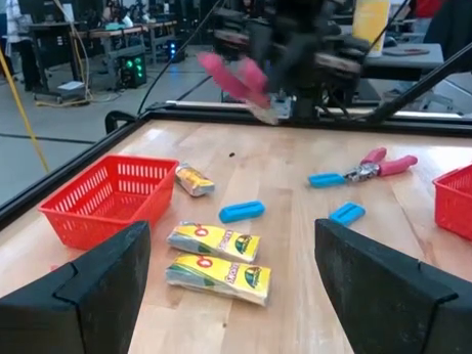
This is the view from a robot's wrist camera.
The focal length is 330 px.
Work out how far the yellow crayon pack near (200, 272) is from the camera's viewpoint.
A) 1.075 metres B) 0.303 metres C) 2.025 metres D) 0.571 metres
=> B)
Operator check: the blue eraser near (243, 211) left or right of TCP?
A) right B) left
=> A)
Which direction, left or right, aligns the end effector with the red basket near (118, 194)?
A) left B) right
=> A)
